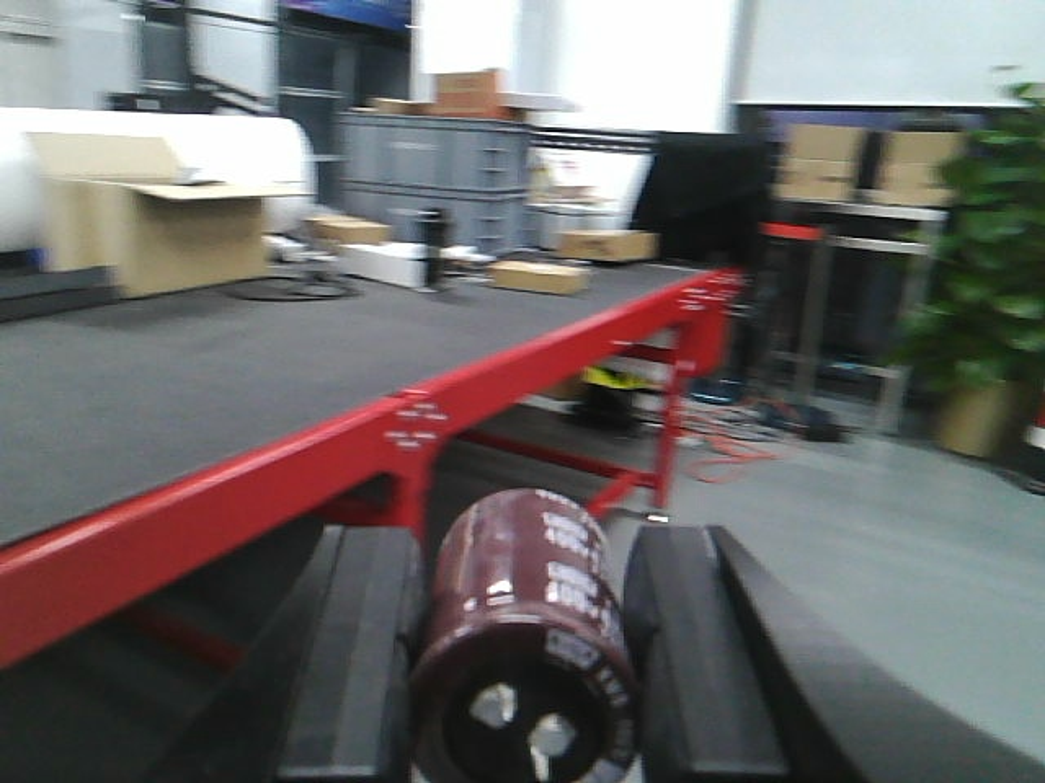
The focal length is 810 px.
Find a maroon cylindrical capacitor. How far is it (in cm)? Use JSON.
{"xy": [533, 604], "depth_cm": 10.0}
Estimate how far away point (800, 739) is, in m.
0.074
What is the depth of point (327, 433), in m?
1.011
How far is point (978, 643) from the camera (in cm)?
266.7
